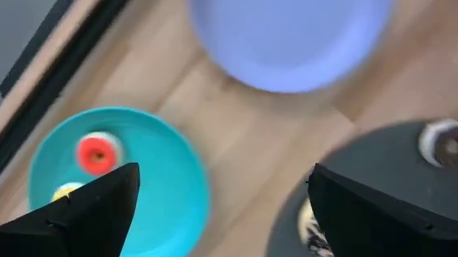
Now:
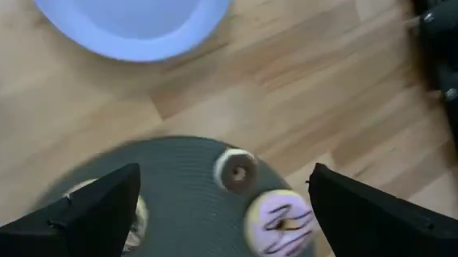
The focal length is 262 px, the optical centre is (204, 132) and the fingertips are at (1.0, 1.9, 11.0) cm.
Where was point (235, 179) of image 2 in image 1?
[449, 151]
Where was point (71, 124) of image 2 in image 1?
[279, 154]
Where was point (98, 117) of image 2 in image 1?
[297, 141]
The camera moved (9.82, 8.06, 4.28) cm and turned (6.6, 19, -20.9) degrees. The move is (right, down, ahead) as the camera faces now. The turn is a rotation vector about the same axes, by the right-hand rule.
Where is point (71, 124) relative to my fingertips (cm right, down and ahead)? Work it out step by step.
In image 1: (279, 154)
Lens distortion: small
Without the rotation = (279, 154) rotated by (-6.6, -19, 20.9) degrees = (175, 193)
Shift in x = 175 − 71 = 104 px
Pixels from centre = 175 − 204 = -29 px
Depth = (focal length × move right − pixels from centre × move ahead) / shift = (262 × 9.82 − (-29) × 4.28) / 104 = (2572.84 − (-124.12)) / 104 = 2696.96 / 104 = 25.9 cm
Right of the camera = (x − centre x) × depth / focal length = (71 − 204) × 25.9 / 262 = -13.1 cm
Down from the camera = (y − centre y) × depth / focal length = (124 − 132) × 25.9 / 262 = -0.8 cm
From the fingertips = (right, down, depth) − fingertips = (-13.1, -0.8, 25.9) − (1.0, 1.9, 11.0) = (-14.1, -2.7, 14.9) cm
Between the fingers? no
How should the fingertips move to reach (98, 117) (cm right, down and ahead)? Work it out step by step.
In image 1: (297, 141)
Lens distortion: small
Without the rotation = (297, 141) rotated by (-6.6, -19, 20.9) degrees = (195, 186)
Shift in x = 195 − 98 = 97 px
Pixels from centre = 195 − 204 = -9 px
Depth = (focal length × move right − pixels from centre × move ahead) / shift = (262 × 9.82 − (-9) × 4.28) / 97 = (2572.84 − (-38.52)) / 97 = 2611.36 / 97 = 26.9 cm
Right of the camera = (x − centre x) × depth / focal length = (98 − 204) × 26.9 / 262 = -10.9 cm
Down from the camera = (y − centre y) × depth / focal length = (117 − 132) × 26.9 / 262 = -1.5 cm
From the fingertips = (right, down, depth) − fingertips = (-10.9, -1.5, 26.9) − (1.0, 1.9, 11.0) = (-11.9, -3.4, 15.9) cm
Between the fingers? no
